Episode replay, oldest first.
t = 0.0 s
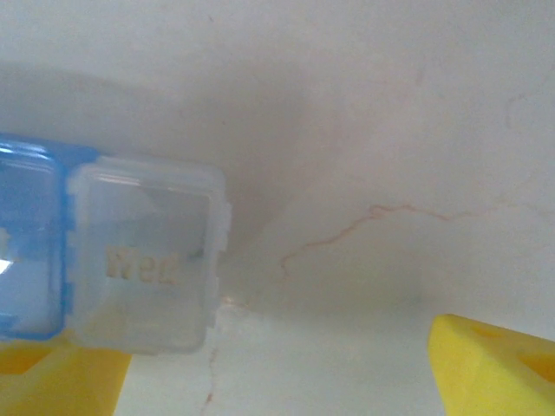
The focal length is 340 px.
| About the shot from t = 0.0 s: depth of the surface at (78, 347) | 7.2 centimeters |
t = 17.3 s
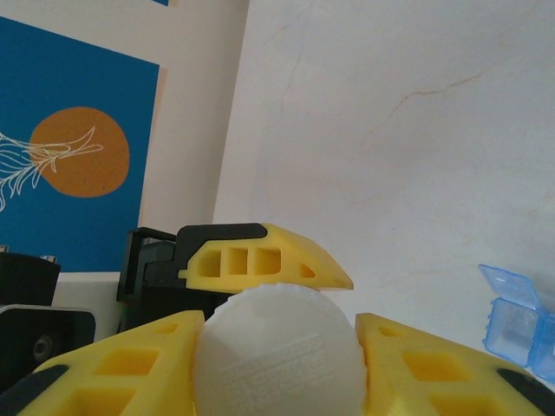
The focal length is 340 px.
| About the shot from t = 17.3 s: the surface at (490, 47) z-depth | 26.8 centimeters |
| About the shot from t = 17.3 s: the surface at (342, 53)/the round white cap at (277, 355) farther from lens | The surface at (342, 53) |
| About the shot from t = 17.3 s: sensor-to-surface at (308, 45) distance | 47.1 centimeters |
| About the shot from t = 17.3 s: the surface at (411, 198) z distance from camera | 31.5 centimeters |
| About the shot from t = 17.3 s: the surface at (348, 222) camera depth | 38.0 centimeters |
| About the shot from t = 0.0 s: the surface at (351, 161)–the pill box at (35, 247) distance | 7.4 centimeters |
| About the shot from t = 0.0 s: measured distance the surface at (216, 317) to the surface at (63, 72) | 7.2 centimeters |
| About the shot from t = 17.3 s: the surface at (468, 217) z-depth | 27.0 centimeters |
